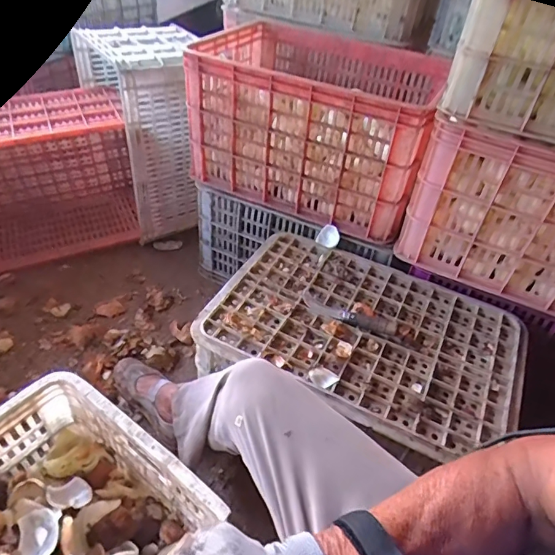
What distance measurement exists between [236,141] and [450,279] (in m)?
0.528

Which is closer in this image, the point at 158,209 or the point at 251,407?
the point at 251,407

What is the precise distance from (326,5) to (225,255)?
65.9 centimetres

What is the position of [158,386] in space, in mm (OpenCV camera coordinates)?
(-236, 217, 890)

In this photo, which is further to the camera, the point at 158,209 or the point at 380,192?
the point at 158,209

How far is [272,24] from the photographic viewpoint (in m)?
1.127

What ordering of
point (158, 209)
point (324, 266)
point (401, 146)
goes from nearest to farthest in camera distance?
1. point (401, 146)
2. point (324, 266)
3. point (158, 209)

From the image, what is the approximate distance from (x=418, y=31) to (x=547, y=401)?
2.851 feet

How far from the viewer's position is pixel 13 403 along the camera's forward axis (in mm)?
612

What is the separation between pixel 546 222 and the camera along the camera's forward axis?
73.4 centimetres

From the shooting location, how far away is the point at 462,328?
808 mm

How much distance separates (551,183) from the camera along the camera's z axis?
70.0cm

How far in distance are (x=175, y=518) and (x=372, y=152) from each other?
2.293 ft

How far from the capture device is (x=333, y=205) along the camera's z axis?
925 millimetres

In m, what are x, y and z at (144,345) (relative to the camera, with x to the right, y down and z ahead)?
(-0.311, 0.159, 1.047)

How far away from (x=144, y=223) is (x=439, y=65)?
864 millimetres

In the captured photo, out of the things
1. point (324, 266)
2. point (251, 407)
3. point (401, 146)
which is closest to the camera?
point (251, 407)

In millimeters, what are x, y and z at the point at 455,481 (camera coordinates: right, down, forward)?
(136, 156, 343)

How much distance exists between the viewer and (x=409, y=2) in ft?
3.131

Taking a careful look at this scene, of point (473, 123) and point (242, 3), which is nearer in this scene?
point (473, 123)

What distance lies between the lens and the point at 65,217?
1.439 m

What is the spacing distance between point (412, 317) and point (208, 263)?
609mm

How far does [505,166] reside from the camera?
2.353 ft
